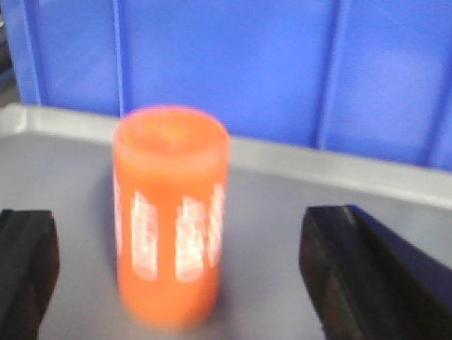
How far forward along the tool axis does the blue bin at pixel [247, 15] sit relative to the gripper's fingertips? Write numbers in words.
=> eighteen centimetres
lateral delta fingertips to the blue bin at pixel [247, 15]
Write numbers in words.
=> five centimetres to the right
